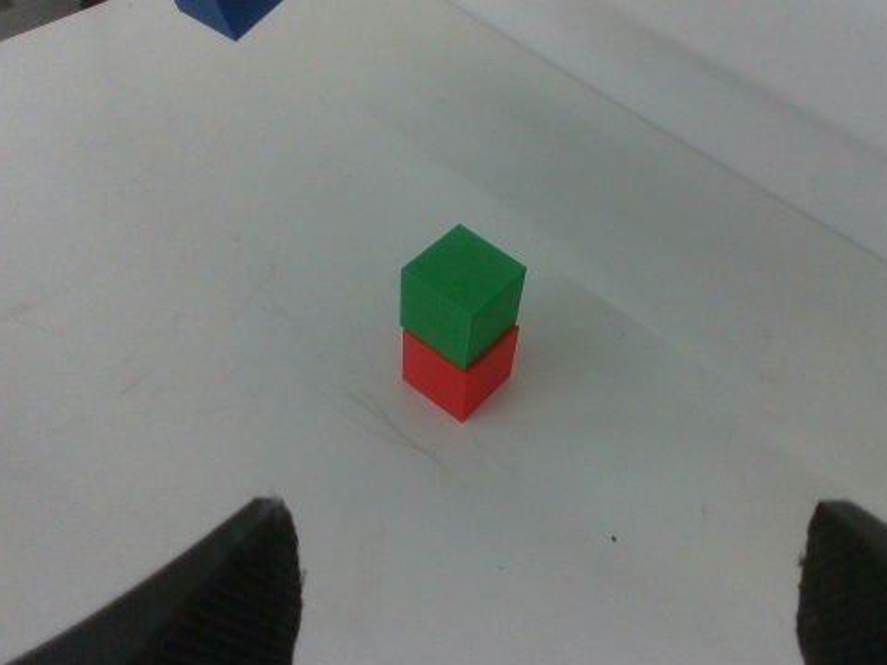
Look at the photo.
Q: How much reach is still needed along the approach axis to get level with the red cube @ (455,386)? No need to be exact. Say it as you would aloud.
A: thirty-seven centimetres
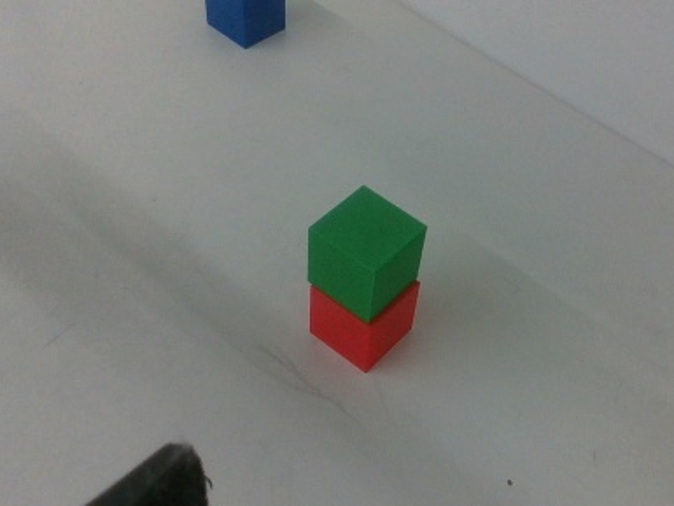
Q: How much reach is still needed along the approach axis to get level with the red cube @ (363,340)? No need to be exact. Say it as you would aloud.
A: thirty-six centimetres
